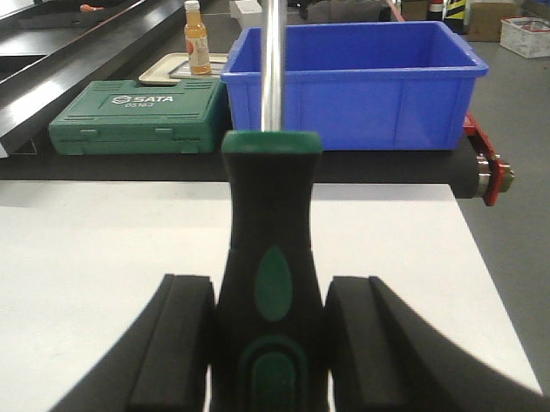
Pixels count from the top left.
more distant of the surface at x=98, y=265 / the surface at x=339, y=55: the surface at x=339, y=55
range to the surface at x=375, y=26: 1023 millimetres
farther one between the surface at x=359, y=146 and the surface at x=183, y=279: the surface at x=359, y=146
sensor-to-surface at x=147, y=69 distance: 1359 millimetres
sensor-to-surface at x=395, y=202 distance: 790 millimetres
the surface at x=339, y=55 to the surface at x=359, y=146 dist: 328 millimetres
3D distance between the surface at x=147, y=69 and the surface at x=183, y=279: 1384 millimetres
